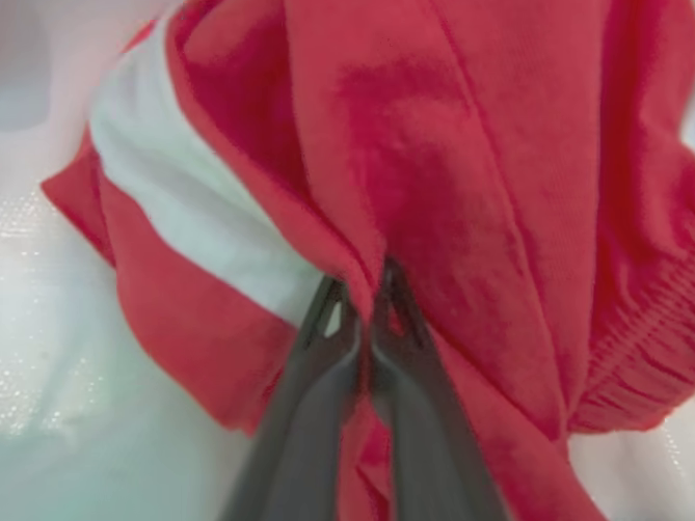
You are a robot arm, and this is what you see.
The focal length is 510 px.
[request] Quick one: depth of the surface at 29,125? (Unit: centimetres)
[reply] 10.2 cm.
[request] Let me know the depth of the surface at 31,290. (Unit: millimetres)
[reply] 119 mm.
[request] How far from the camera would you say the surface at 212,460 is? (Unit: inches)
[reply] 5.3 in.
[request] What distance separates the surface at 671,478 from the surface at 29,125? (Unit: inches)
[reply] 7.7 in.
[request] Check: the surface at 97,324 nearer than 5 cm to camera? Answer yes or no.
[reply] No.
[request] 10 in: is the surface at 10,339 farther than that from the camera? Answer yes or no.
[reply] No.
